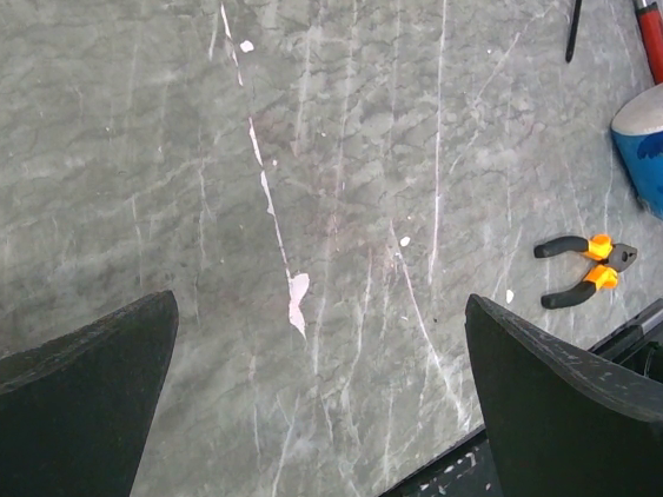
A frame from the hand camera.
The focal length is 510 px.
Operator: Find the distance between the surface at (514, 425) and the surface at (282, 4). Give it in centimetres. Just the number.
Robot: 24.7
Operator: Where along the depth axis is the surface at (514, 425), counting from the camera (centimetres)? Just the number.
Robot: 10.9
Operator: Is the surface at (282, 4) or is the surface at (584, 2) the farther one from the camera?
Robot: surface at (584, 2)
